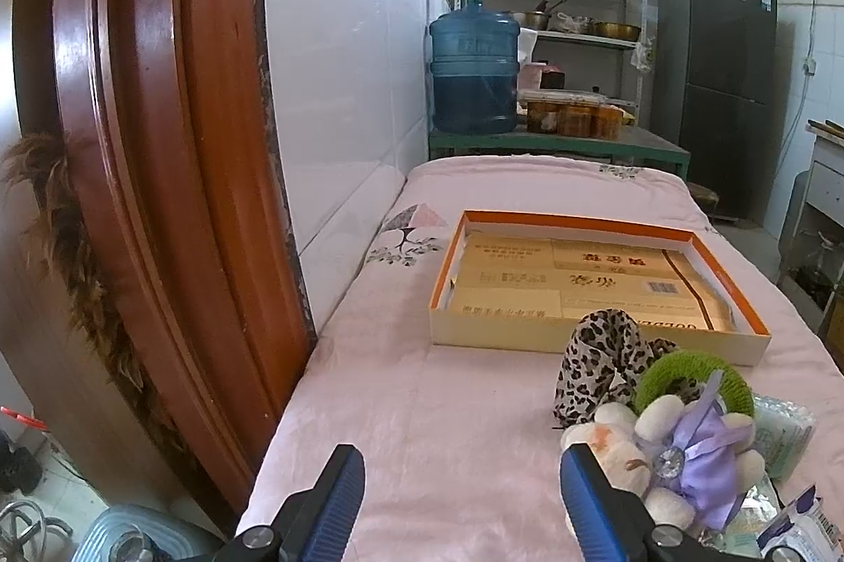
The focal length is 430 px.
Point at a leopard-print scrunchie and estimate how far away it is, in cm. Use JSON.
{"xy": [606, 359], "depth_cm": 25.7}
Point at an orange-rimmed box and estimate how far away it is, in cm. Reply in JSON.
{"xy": [745, 341], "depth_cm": 31.3}
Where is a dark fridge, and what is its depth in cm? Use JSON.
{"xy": [714, 46], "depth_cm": 151.4}
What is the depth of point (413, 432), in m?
0.279
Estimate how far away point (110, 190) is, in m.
0.196
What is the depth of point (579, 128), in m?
1.147
